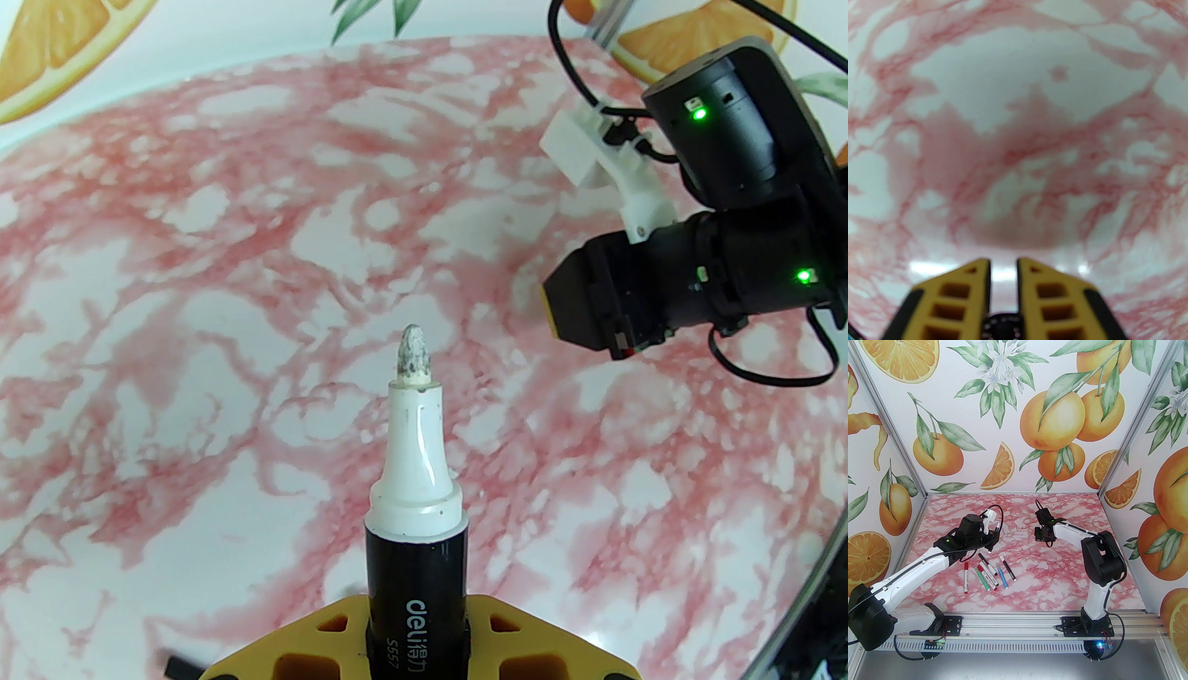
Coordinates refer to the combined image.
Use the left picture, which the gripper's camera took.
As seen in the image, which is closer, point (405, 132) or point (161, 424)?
point (161, 424)

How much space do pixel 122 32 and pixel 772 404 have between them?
27.60 inches

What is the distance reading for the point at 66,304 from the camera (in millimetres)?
282

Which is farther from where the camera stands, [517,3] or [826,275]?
[517,3]

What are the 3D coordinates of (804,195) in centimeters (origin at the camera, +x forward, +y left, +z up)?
(16.2, -15.8, 6.2)

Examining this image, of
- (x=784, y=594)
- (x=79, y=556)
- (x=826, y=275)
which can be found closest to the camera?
(x=826, y=275)

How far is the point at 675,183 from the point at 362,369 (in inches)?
16.80

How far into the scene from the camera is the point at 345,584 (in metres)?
0.260

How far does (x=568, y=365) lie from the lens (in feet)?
1.192

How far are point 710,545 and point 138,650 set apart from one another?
0.397 m

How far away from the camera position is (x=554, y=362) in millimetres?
361

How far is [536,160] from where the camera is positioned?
45.8 centimetres

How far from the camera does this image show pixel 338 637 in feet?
0.235

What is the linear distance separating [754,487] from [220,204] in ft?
1.616

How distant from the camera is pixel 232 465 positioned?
0.894ft

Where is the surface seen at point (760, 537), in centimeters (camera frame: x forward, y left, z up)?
(34.5, -29.2, -16.5)

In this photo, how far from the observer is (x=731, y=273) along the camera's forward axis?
20.7cm
